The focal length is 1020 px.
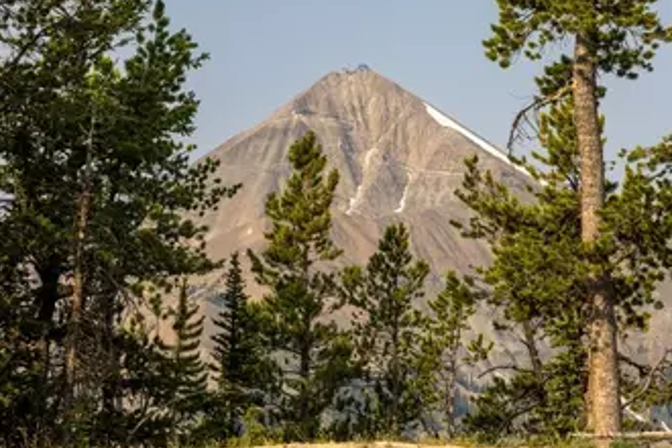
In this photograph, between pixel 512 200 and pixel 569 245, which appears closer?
pixel 569 245

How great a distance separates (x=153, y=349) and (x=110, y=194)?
20.6ft

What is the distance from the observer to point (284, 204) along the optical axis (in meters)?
52.4

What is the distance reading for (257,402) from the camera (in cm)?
5438

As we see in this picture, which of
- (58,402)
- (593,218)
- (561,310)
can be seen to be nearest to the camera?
(593,218)

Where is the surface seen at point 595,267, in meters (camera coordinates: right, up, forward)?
(5.06, -0.85, 19.62)

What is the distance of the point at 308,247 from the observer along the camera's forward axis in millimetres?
52651

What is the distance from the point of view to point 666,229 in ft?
67.7

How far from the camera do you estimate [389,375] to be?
195 ft

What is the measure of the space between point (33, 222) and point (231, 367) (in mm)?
30384

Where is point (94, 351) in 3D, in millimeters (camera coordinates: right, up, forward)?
(-6668, -3513, 28652)

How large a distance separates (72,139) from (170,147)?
3236 millimetres

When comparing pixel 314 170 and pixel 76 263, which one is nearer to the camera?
pixel 76 263

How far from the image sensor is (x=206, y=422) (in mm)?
42302

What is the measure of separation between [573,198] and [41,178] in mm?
15389

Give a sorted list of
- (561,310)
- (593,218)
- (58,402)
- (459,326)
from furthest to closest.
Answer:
1. (459,326)
2. (58,402)
3. (561,310)
4. (593,218)

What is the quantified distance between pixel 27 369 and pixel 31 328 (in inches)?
46.0

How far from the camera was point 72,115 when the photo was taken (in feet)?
75.3

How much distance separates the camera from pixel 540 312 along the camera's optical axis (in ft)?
82.6

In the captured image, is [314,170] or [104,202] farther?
[314,170]

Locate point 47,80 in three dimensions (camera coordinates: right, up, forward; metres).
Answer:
(-6.04, 3.02, 21.55)

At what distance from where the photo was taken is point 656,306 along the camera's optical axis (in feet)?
80.2

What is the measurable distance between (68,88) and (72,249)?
6.03 metres
